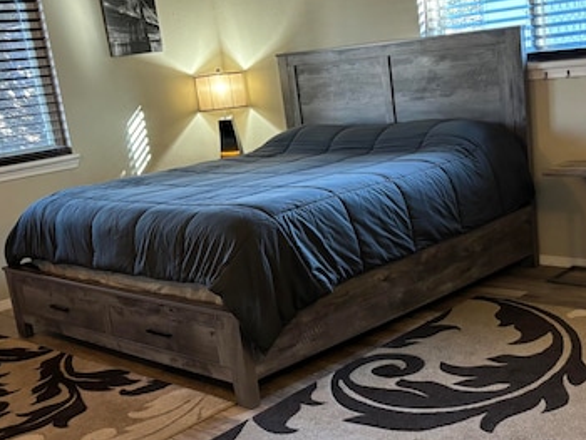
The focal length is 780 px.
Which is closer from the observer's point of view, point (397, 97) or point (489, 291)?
point (489, 291)

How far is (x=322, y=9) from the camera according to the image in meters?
4.99

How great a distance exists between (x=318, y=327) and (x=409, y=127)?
5.10 ft

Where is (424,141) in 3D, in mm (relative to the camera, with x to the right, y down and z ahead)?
(690, -413, 4057)

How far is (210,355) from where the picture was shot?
3005mm

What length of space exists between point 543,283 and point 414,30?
5.47 feet

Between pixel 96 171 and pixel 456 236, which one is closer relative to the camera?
pixel 456 236

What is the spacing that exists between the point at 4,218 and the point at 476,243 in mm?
2739

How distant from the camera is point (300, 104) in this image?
17.0 ft

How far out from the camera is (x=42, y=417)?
10.1 feet

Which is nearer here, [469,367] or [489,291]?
[469,367]

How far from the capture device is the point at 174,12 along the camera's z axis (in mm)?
5467

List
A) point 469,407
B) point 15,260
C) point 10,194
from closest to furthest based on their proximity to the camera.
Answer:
point 469,407, point 15,260, point 10,194

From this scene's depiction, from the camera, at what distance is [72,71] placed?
4.97 m

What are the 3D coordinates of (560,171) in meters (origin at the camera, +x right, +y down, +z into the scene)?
(1.30, -0.24, 3.70)

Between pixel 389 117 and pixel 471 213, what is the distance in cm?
112

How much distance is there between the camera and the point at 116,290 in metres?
3.41

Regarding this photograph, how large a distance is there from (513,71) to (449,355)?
5.60ft

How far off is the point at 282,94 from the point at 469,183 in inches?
78.6

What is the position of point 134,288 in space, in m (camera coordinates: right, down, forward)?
(-0.65, 0.29, 3.35)

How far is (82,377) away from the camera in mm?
3449

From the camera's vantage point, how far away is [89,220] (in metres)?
3.50

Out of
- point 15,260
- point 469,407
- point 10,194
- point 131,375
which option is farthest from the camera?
point 10,194
